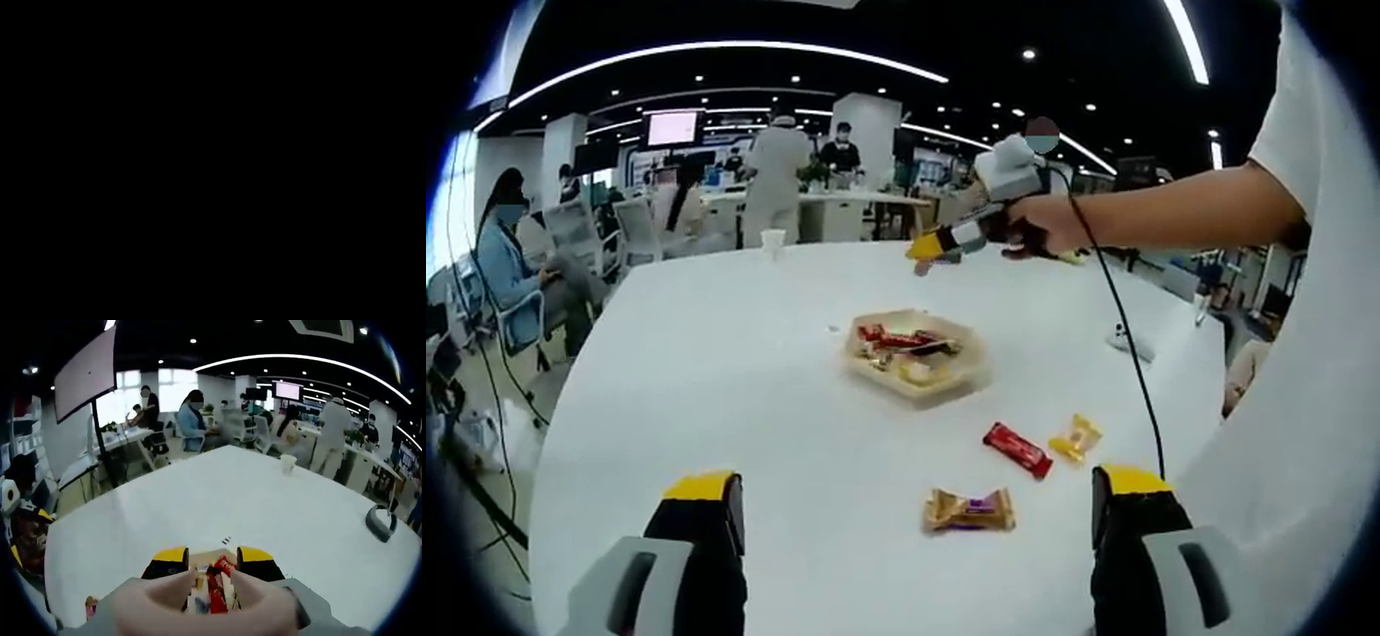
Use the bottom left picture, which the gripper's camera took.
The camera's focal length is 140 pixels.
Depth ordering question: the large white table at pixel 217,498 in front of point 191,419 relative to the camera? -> yes
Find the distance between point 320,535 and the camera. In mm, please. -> roughly 280 mm
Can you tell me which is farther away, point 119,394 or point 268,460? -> point 119,394
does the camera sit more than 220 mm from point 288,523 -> yes
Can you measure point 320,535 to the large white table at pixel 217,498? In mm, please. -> roughly 339 mm
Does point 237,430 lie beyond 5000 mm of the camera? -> no
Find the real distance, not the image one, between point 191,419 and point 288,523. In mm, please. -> roughly 1541 mm
